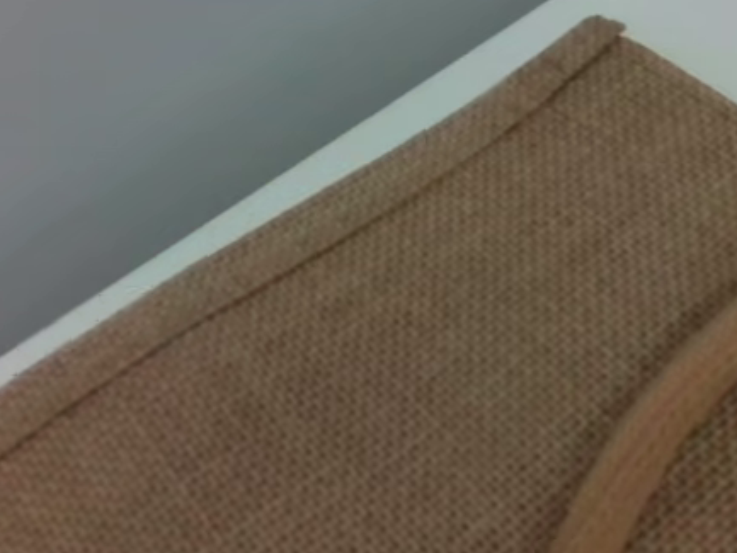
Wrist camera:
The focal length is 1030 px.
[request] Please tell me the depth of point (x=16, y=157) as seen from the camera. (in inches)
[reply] 10.8 in
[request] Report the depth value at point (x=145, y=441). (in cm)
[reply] 21.6 cm
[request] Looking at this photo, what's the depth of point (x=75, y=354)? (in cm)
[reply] 22.5 cm
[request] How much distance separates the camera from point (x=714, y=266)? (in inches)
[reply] 8.9 in
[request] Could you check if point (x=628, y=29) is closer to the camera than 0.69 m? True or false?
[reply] true
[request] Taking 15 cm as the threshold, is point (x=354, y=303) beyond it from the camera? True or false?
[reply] true
